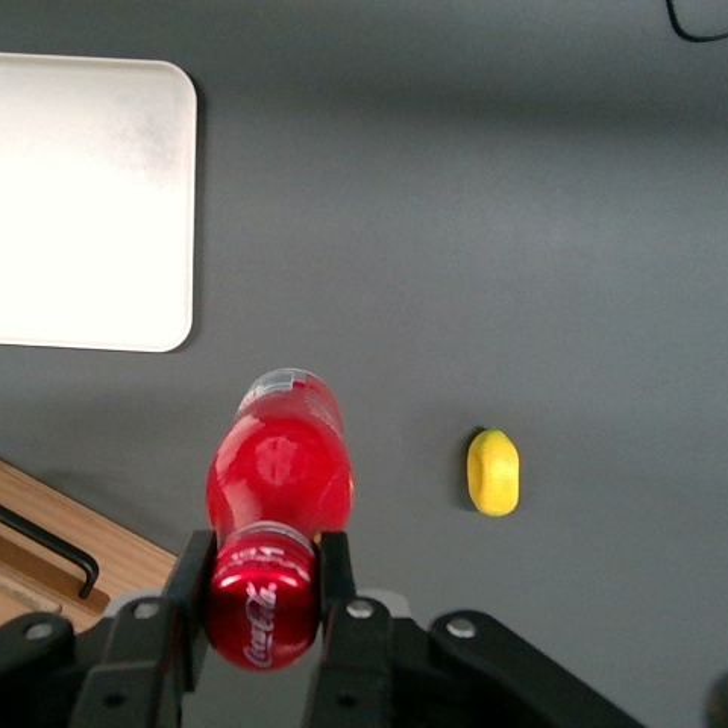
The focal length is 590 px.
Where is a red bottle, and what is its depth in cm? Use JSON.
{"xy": [281, 481], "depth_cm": 17.4}
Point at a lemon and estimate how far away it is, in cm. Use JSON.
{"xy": [493, 455], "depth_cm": 55.7}
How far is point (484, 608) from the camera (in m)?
0.64
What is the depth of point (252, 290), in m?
0.57
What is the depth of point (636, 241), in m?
0.56
